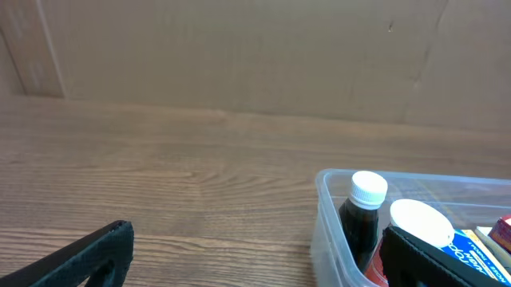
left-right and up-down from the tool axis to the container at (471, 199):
right: 9 in, then down: 4 in
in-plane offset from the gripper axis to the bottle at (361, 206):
right: 4 in, then down: 3 in
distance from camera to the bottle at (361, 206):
9 in
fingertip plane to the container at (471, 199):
6 in
